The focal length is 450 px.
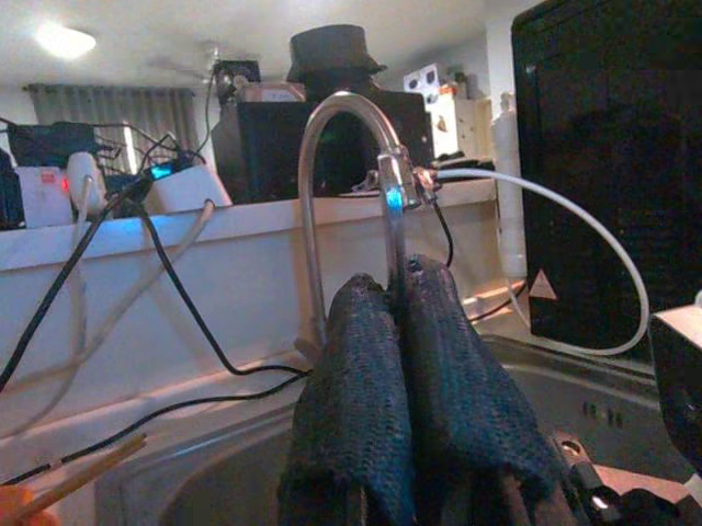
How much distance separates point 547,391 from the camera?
53.1 cm

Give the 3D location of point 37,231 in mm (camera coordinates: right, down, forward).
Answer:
(-289, -30, 401)

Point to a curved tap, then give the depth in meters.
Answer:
(307,189), 0.500 meters

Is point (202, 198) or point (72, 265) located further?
point (202, 198)

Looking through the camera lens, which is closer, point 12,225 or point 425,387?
point 425,387

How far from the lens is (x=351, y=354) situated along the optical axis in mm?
67

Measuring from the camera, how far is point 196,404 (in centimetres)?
50.1

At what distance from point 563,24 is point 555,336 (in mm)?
390

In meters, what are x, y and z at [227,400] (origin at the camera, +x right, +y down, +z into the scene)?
(-0.146, 0.158, 0.510)

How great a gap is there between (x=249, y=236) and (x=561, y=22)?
1.443 ft

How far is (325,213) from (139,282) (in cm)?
22.6

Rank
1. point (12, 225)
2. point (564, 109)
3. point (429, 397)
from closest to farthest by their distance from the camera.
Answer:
point (429, 397) → point (12, 225) → point (564, 109)

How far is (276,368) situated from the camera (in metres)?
0.530

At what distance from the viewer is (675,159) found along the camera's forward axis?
444mm

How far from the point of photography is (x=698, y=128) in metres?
0.423

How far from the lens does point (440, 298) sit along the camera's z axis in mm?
84

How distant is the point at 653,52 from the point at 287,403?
0.538 metres

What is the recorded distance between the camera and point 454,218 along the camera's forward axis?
71.5cm
